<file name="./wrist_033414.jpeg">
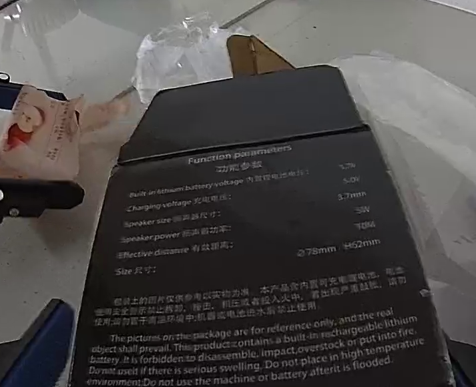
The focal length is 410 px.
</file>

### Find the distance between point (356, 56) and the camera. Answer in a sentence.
That's 288 mm.

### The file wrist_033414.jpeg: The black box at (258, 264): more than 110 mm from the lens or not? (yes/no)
No

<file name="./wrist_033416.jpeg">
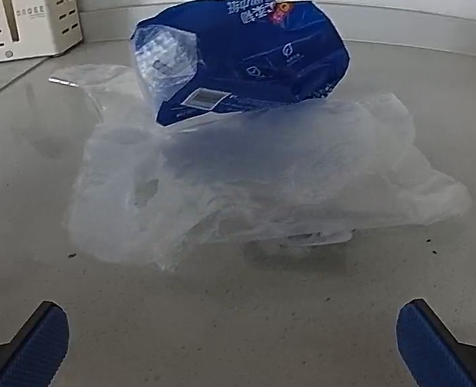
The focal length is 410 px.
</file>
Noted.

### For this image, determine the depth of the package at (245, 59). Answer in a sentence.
It's roughly 305 mm from the lens.

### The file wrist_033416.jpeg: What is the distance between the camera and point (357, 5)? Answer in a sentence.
It's 509 mm away.

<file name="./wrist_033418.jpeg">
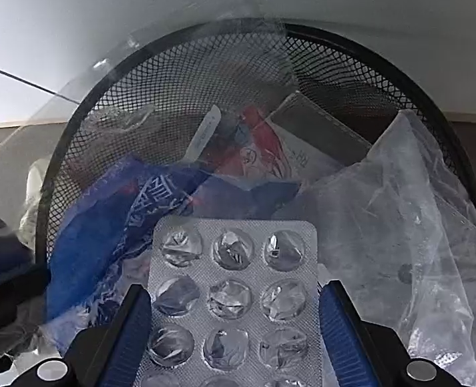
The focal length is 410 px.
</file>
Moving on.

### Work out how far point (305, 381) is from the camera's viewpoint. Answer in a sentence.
I'd estimate 106 mm.

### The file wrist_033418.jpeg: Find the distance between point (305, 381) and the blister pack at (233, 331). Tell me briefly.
Estimated: 26 mm.

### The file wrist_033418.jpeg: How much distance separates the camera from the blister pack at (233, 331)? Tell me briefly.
Close to 115 mm.

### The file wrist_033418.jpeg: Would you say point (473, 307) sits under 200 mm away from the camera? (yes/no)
Yes

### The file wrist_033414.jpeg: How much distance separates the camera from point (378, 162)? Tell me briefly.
99 mm, roughly.

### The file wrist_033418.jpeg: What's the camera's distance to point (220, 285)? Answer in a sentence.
Its depth is about 124 mm.

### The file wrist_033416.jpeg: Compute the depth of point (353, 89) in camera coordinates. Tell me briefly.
Roughly 391 mm.

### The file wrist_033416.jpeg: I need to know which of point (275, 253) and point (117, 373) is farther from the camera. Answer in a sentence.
That's point (275, 253).

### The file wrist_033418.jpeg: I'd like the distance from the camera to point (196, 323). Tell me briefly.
Roughly 116 mm from the viewpoint.

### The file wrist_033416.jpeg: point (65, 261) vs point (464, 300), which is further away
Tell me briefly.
Probably point (65, 261).

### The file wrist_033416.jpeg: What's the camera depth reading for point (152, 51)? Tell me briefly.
Around 272 mm.

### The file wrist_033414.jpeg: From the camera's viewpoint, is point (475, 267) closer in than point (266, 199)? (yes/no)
No

